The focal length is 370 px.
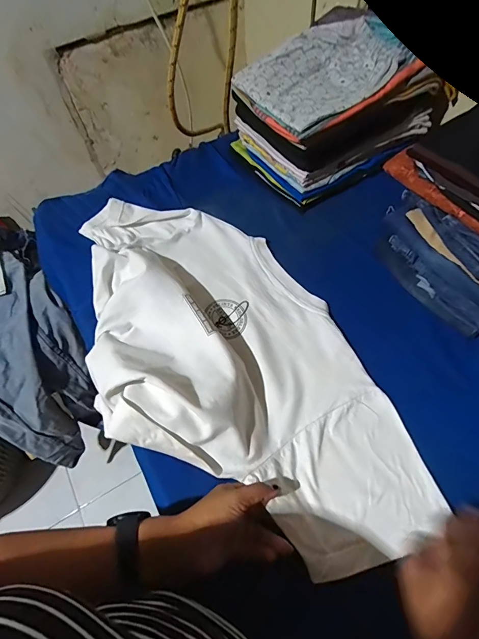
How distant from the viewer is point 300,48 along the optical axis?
2.297 ft

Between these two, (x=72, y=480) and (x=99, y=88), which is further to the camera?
(x=72, y=480)

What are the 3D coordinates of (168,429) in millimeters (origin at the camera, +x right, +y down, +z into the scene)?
(-83, 128, 429)

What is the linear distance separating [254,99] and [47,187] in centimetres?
98.0

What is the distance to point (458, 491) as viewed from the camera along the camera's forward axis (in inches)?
19.97

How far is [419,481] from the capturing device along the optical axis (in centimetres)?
44.0

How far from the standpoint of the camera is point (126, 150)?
1.336m

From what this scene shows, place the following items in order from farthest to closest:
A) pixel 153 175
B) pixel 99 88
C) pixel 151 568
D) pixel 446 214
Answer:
pixel 99 88 > pixel 153 175 > pixel 446 214 > pixel 151 568

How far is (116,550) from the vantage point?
0.343m

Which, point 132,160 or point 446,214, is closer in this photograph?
point 446,214

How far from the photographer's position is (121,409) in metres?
0.429

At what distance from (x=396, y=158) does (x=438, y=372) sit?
0.338 meters

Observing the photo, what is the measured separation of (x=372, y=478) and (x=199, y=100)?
137.9cm

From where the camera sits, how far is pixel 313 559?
400mm

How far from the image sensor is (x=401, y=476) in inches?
17.53

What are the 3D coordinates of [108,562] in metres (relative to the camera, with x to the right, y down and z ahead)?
(-0.120, 0.223, 0.336)

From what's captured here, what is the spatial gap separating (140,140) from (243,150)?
69.8 centimetres

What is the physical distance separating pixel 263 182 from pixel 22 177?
0.927m

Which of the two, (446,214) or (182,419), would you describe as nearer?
(182,419)

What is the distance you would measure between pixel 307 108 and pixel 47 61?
798 mm

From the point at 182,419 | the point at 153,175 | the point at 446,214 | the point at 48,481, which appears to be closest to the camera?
the point at 182,419

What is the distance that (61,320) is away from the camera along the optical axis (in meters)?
0.825

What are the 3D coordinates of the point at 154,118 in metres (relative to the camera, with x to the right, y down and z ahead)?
(-0.297, -0.701, 1.283)
